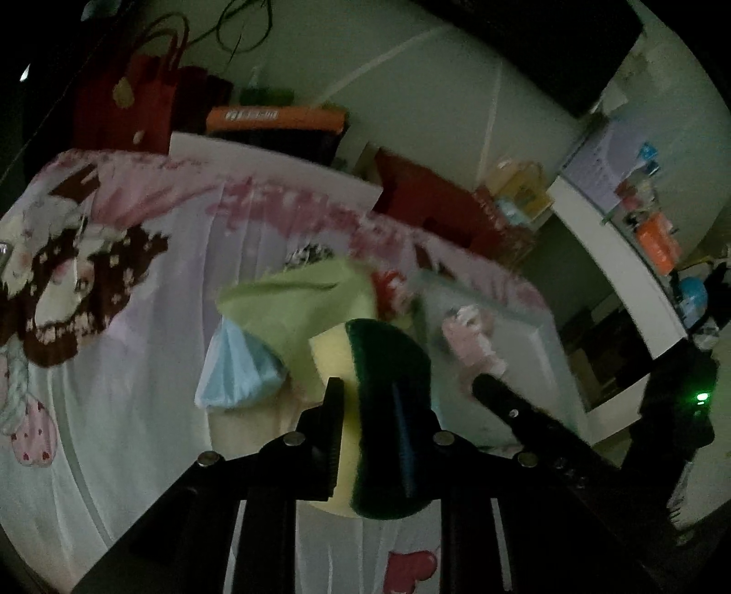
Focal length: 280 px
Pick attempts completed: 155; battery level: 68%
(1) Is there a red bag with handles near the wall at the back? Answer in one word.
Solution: Yes
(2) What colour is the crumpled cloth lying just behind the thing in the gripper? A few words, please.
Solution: Light green
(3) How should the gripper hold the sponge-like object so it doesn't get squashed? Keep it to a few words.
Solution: Gently, with a light squeeze
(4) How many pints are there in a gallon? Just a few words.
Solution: Eight pints
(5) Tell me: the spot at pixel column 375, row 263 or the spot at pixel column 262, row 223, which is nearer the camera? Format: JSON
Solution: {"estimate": "spot at pixel column 262, row 223"}
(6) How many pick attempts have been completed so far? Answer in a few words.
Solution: 155 pick attempts
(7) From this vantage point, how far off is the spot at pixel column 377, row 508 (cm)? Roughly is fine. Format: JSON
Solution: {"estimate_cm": 9}
